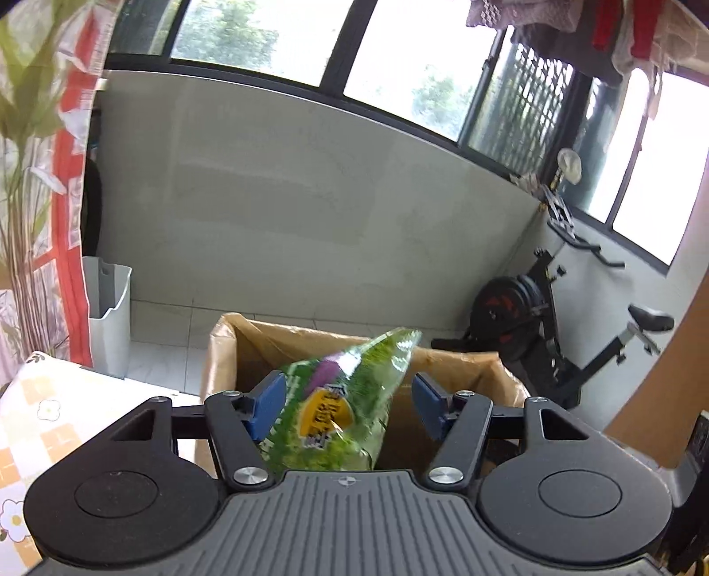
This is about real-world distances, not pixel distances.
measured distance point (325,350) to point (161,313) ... 1.30 m.
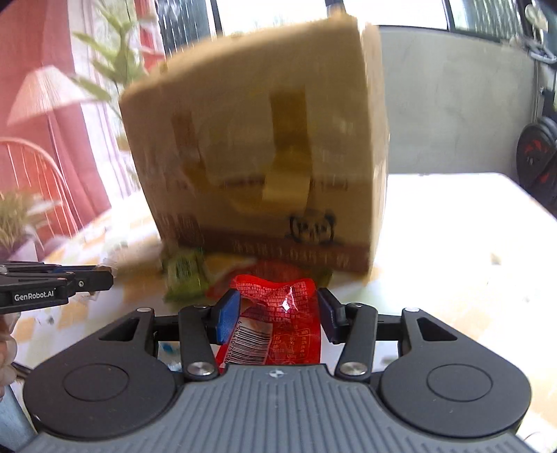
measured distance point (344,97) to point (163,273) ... 0.27 m.
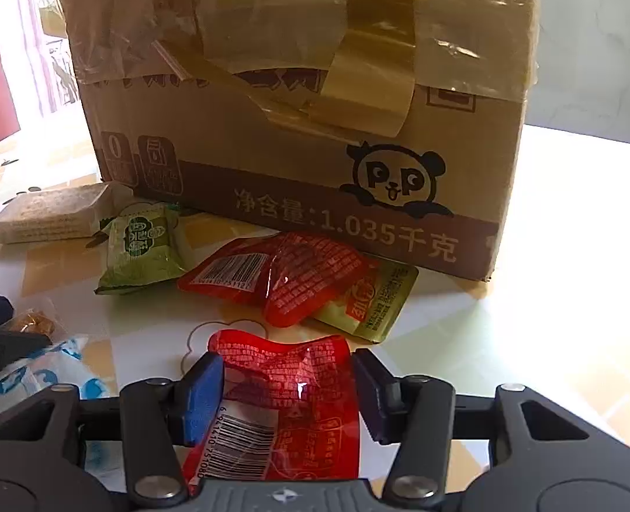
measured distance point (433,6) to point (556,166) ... 0.24 m.
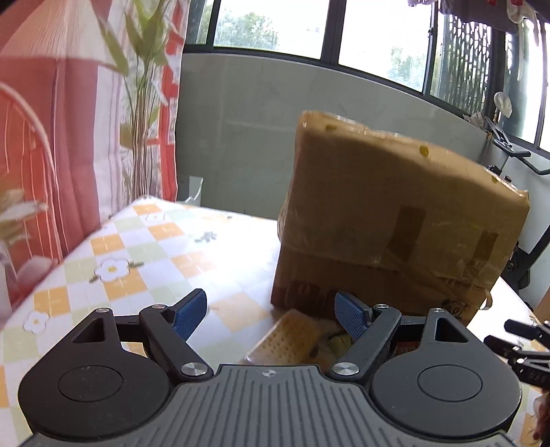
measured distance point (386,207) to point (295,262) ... 0.11 m.
